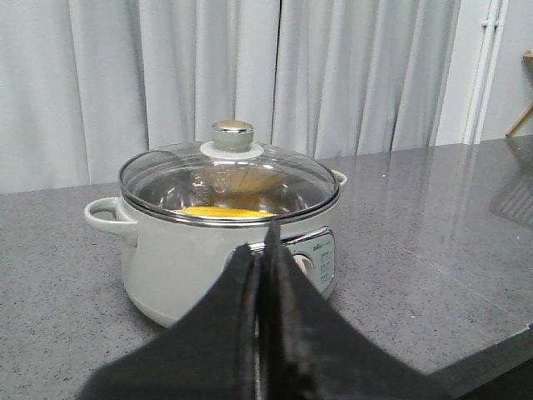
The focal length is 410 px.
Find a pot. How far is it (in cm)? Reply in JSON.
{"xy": [178, 247], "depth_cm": 36.1}
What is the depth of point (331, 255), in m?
0.408
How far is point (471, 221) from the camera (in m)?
0.711
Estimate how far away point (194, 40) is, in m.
0.822
